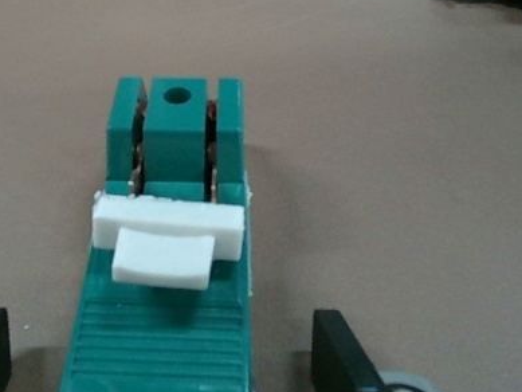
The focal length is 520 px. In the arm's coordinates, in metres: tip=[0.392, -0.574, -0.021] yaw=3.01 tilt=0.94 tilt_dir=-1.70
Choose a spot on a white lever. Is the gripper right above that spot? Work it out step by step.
White lever: pixel (163, 242)
Going straight down, the gripper lands at: (162, 340)
Error right in the picture ≈ 0.003 m
Error up in the picture ≈ -0.004 m
Picture right, in the arm's axes = (cos(yaw), sin(yaw)) = (cos(3.01), sin(3.01)) = (-0.991, 0.131)
Picture up, in the arm's axes = (-sin(yaw), cos(yaw)) = (-0.131, -0.991)
Move = error right × picture right + error up × picture up = 0.003 × (-0.991, 0.131) + (-0.004) × (-0.131, -0.991) = (-0.002, 0.004) m
Goal = tip + move = (0.392, -0.574) + (-0.002, 0.004) = (0.390, -0.570) m
Distance to move = √((-0.002)² + 0.004²) = 0.004 m
Lined up (within 0.02 m)? 0.004 < 0.02, so yes
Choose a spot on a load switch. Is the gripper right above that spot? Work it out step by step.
Load switch: pixel (164, 281)
Going straight down, the gripper lands at: (162, 340)
Error right in the picture ≈ 0.005 m
Error up in the picture ≈ -0.013 m (as if seen from straight overhead; perspective puts the point's pixel above the landing spot)
Picture right, in the arm's axes = (cos(yaw), sin(yaw)) = (cos(3.01), sin(3.01)) = (-0.991, 0.131)
Picture up, in the arm's axes = (-sin(yaw), cos(yaw)) = (-0.131, -0.991)
Move = error right × picture right + error up × picture up = 0.005 × (-0.991, 0.131) + (-0.013) × (-0.131, -0.991) = (-0.003, 0.014) m
Goal = tip + move = (0.392, -0.574) + (-0.003, 0.014) = (0.389, -0.560) m
Distance to move = √((-0.003)² + 0.014²) = 0.014 m
Lined up (within 0.02 m)? 0.014 < 0.02, so yes
